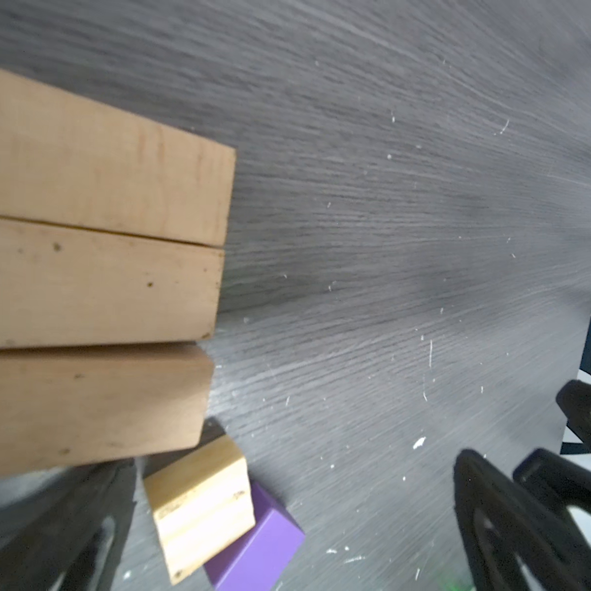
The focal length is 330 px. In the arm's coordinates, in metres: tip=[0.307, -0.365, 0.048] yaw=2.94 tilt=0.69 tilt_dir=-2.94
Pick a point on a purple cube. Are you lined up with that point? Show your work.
Purple cube: pixel (246, 567)
Spot straight below the gripper: (228, 417)
Gap right in the image: about -0.003 m
Gap up in the image: about -0.047 m
Image right, in the arm's axes = (cos(yaw), sin(yaw)) = (cos(2.94), sin(2.94)) = (-0.980, 0.200)
Image up, in the arm's axes = (-sin(yaw), cos(yaw)) = (-0.200, -0.980)
Move = gap right * image right + gap up * image up = -0.003 * (-0.980, 0.200) + (-0.047) * (-0.200, -0.980) = (0.012, 0.045) m
New position = tip + move = (0.307, -0.365) + (0.012, 0.045) = (0.319, -0.320) m
Length of the move = sqrt(0.012^2 + 0.045^2) = 0.047 m
Lined up (within 0.02 m)? 0.047 >= 0.02, so no
